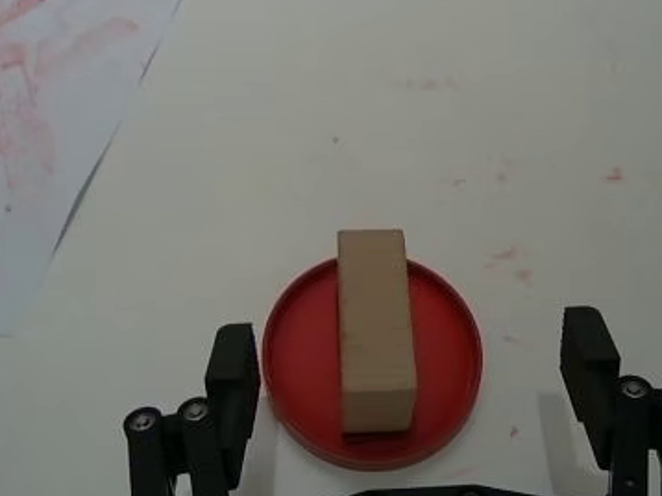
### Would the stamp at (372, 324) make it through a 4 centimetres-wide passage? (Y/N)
Y

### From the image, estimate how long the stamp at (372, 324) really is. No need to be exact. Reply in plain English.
around 5 centimetres

